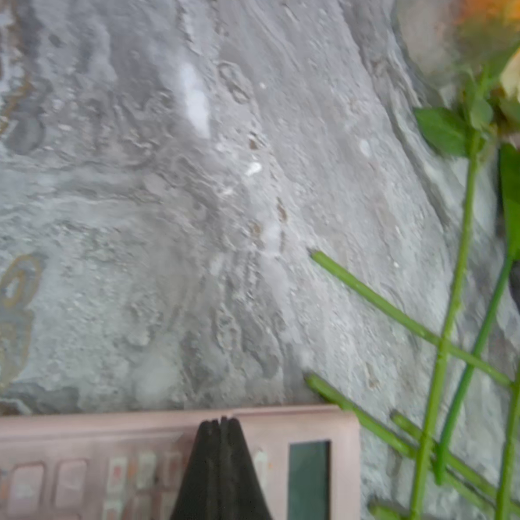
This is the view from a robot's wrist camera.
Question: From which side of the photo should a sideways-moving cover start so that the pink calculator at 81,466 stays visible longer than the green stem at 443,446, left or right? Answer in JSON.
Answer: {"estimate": "right"}

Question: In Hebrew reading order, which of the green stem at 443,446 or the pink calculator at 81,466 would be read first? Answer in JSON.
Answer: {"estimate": "the green stem"}

